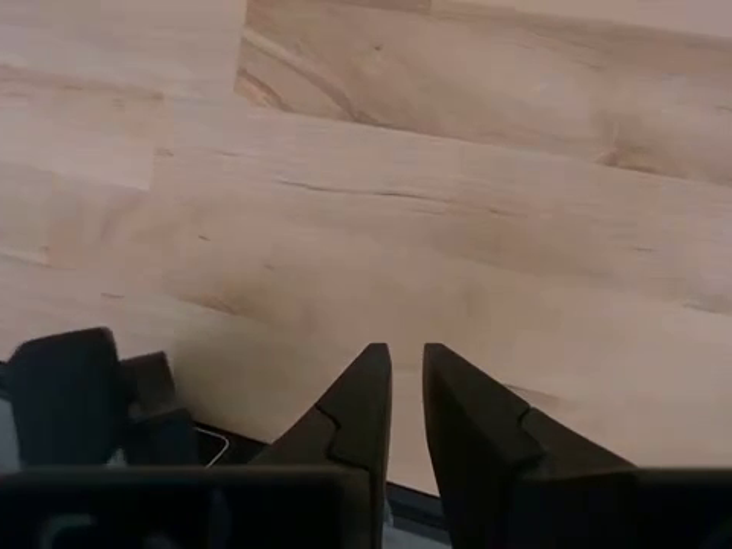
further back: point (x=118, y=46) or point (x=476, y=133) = Point (x=118, y=46).
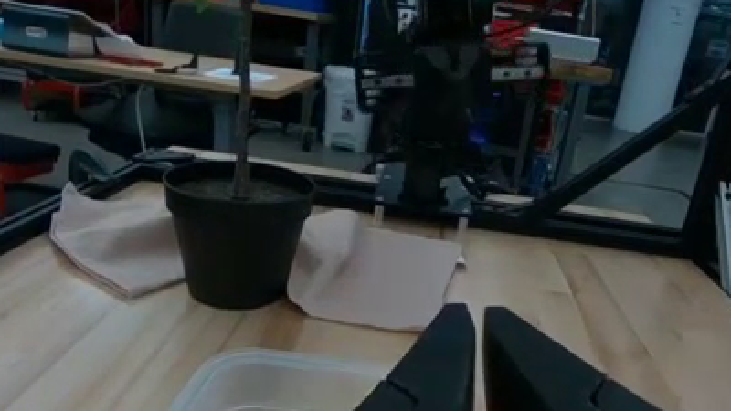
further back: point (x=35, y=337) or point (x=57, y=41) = Point (x=57, y=41).
